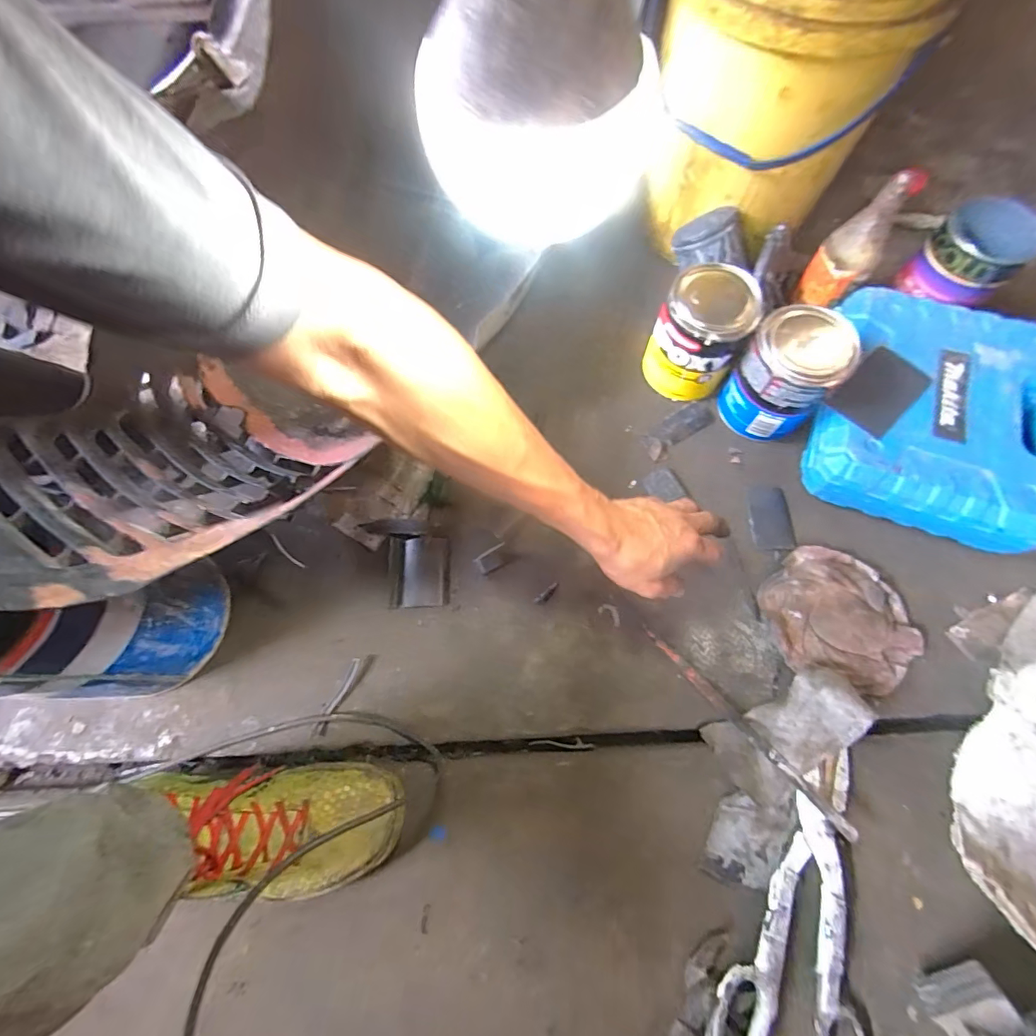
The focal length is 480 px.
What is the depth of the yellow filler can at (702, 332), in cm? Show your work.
Edges: (739, 267), (658, 394)
Actual size ≈ 18.4 cm
Apparent size = sqrt((739 - 658)^2 + (394 - 267)^2) = 151 px
Depth = focal length * actual size / apparent size = 480 * 18.4 / 151 = 58.5 cm
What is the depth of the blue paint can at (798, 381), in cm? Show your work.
Edges: (841, 314), (730, 430)
Actual size ≈ 18.9 cm
Apparent size = sqrt((841 - 730)^2 + (430 - 314)^2) = 161 px
Depth = focal length * actual size / apparent size = 480 * 18.9 / 161 = 56.3 cm
